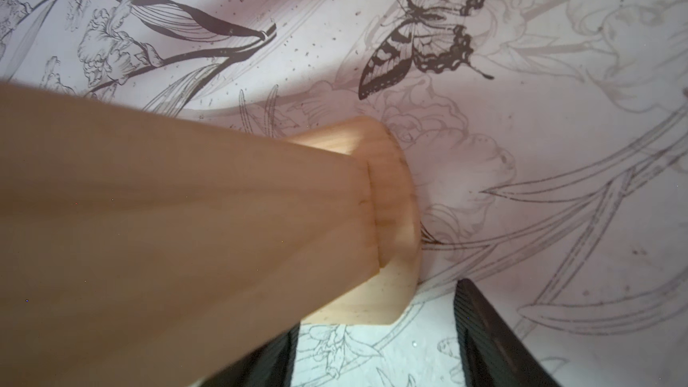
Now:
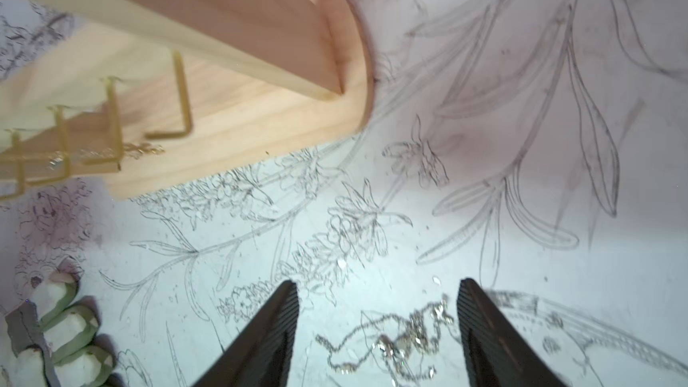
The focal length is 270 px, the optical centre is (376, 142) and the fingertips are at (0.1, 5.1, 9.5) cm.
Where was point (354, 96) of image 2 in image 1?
[400, 272]
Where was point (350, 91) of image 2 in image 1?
[393, 263]
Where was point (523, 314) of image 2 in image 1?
out of view
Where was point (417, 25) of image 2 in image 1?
[501, 184]
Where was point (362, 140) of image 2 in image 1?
[406, 318]
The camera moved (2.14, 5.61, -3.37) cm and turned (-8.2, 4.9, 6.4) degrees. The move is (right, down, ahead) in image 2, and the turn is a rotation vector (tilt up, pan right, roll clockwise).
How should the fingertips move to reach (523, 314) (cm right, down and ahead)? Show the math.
Same point in image 1: out of view, so can't triangulate
Depth ≈ 14.2 cm
Right of the camera ≈ 7.7 cm
Down from the camera ≈ 8.5 cm
From the fingertips = (right, down, depth) − fingertips = (7.7, 8.5, 14.2) − (0.1, 5.1, 9.5) = (7.6, 3.4, 4.7) cm
Is that point where the fingertips would close? no
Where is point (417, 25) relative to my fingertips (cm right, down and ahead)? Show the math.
Same point in image 1: (501, 184)
Lens distortion: small, but non-square pixels can throw off triangulation
Depth ≈ 15.4 cm
Right of the camera ≈ 2.3 cm
Down from the camera ≈ -6.3 cm
From the fingertips = (right, down, depth) − fingertips = (2.3, -6.3, 15.4) − (0.1, 5.1, 9.5) = (2.2, -11.4, 5.9) cm
Is that point where the fingertips would close? no
